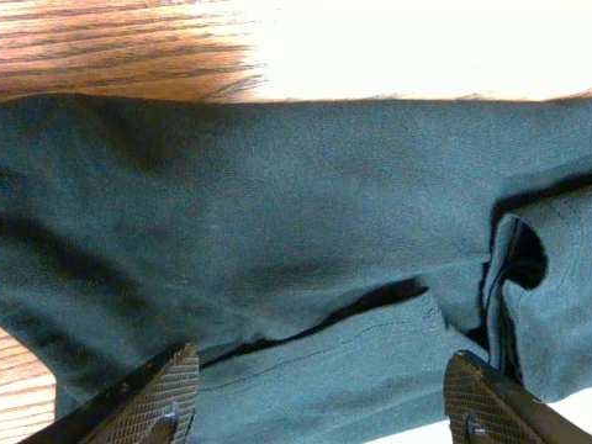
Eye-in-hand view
(1) Let me know the depth of point column 403, row 411.
A: 23 centimetres
B: 48 centimetres
C: 100 centimetres
D: 11 centimetres
Solution: A
(2) Is point column 423, row 169 farther from the camera than point column 267, row 49?
A: Yes
B: No
Solution: A
(3) hey which is further back, point column 378, row 327 or point column 178, row 52
A: point column 178, row 52
B: point column 378, row 327
Solution: B
(4) What is the depth value of point column 498, row 299?
A: 37 centimetres
B: 20 centimetres
C: 124 centimetres
D: 67 centimetres
Solution: B
(5) Is the gap between the camera and point column 466, row 230 smaller than 50 centimetres?
A: Yes
B: No
Solution: A
(6) Any idea how far point column 403, row 411 is from point column 378, row 327?
A: 1 centimetre
B: 16 centimetres
C: 3 centimetres
D: 7 centimetres
Solution: D
